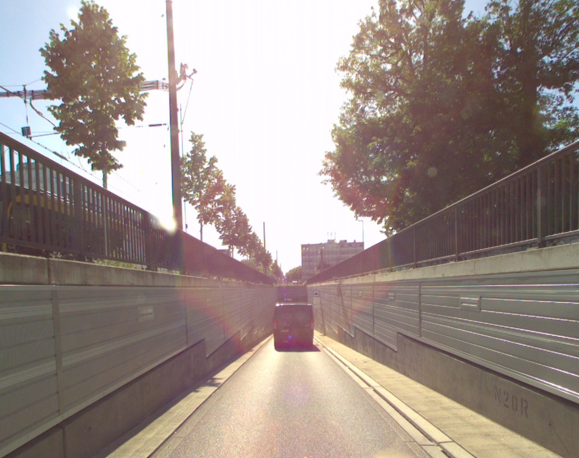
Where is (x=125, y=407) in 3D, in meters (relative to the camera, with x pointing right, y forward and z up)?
(-2.15, 5.30, -2.30)

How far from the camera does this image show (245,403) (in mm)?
7079

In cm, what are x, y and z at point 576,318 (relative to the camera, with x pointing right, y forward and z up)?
(268, 396, -83)

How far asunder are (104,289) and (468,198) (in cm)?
553

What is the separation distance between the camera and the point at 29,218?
4.13m

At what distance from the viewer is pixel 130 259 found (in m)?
6.64

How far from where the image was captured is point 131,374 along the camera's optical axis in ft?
18.3

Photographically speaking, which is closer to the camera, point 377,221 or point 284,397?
point 284,397

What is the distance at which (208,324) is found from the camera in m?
11.0

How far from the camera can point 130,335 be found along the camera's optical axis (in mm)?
5714

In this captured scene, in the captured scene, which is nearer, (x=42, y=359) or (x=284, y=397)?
(x=42, y=359)

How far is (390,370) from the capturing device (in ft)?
36.0

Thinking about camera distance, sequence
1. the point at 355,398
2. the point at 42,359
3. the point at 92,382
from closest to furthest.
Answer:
the point at 42,359, the point at 92,382, the point at 355,398

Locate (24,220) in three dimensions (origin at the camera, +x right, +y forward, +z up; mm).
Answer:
(-2390, 3926, 56)

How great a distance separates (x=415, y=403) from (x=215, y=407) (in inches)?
132

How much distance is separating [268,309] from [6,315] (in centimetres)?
3826

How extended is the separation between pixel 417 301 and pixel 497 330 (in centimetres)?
349

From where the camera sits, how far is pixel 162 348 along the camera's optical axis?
23.0 ft

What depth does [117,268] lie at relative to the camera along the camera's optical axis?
5.67m

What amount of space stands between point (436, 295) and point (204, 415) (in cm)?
461

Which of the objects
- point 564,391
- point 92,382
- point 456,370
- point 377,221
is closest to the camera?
point 564,391

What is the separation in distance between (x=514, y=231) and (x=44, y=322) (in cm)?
548

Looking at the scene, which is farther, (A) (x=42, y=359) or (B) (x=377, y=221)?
(B) (x=377, y=221)
